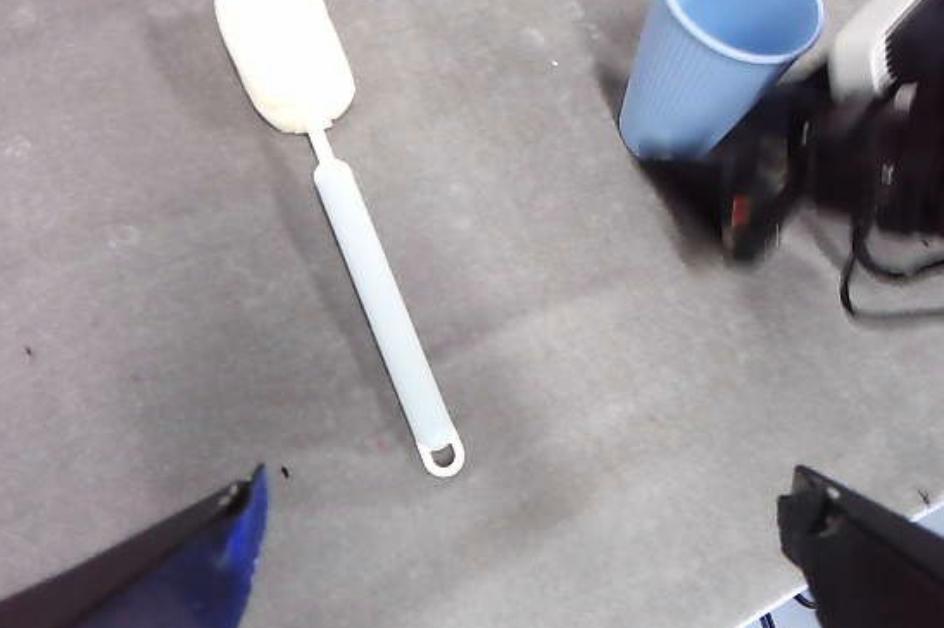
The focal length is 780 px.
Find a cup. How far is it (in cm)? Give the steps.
Position in the image: (715, 50)
Edges: (642, 31), (785, 71)
Size in the image = √((785 − 642)² + (71 − 31)²) = 148 px
Actual size ≈ 7.2 cm
Distance from the camera = focal length × actual size ÷ size in the image = 780 × 7.2 ÷ 148 = 37.9 cm
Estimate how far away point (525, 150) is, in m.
0.45
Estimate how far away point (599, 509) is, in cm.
37.0
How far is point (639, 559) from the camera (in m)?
0.36
